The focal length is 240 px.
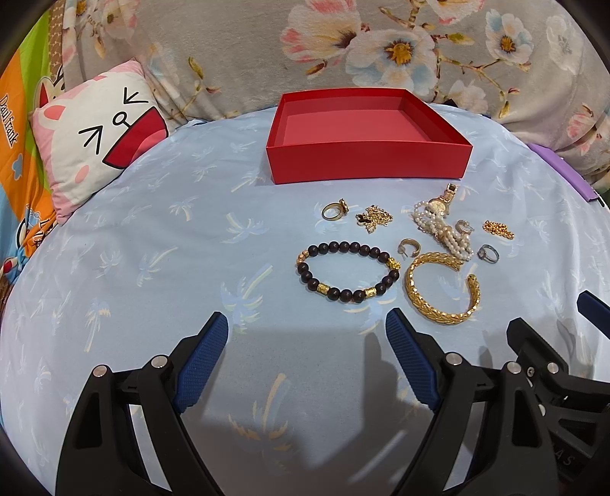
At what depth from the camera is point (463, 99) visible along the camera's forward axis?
412 mm

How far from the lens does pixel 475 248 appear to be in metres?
0.169

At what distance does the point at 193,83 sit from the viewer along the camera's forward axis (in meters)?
0.438

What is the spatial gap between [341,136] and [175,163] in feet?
0.971

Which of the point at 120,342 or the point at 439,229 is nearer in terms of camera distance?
the point at 120,342

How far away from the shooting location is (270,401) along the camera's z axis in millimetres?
107

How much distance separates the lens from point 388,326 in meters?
0.112

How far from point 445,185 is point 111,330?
1.232ft

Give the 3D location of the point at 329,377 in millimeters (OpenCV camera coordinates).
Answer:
(14, 72, 115)

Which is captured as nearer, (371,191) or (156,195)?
(371,191)

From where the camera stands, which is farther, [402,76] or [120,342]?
[402,76]

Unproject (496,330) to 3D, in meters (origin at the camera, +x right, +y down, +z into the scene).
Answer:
(0.132, 0.057, 0.115)

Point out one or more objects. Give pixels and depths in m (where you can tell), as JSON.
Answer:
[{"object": "pale blue palm-print bedsheet", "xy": [151, 248], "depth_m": 0.204}, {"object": "gold ring", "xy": [334, 210]}, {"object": "open gold braided cuff bangle", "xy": [442, 288]}, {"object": "shallow red cardboard box", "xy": [367, 133], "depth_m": 0.328}]

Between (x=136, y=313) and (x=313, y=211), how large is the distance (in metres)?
0.184

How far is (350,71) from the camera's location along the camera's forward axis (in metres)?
0.425

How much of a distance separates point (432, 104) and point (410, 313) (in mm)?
565

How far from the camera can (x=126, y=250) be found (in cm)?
20.7

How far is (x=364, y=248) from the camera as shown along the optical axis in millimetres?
174
